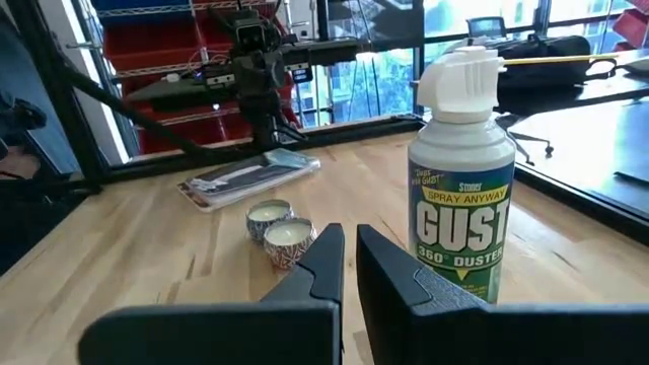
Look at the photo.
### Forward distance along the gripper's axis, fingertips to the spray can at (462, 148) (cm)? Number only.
8.9

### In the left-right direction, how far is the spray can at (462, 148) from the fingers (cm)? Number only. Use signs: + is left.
-7.0

